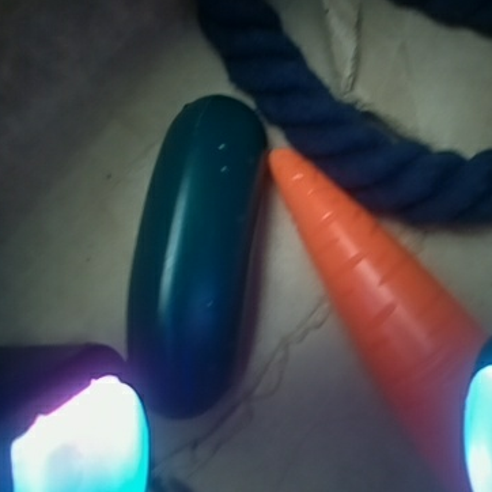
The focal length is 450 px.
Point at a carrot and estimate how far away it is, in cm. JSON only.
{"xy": [417, 339], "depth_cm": 9.1}
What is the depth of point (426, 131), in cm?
11.3
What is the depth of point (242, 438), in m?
0.10
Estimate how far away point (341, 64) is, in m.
0.11
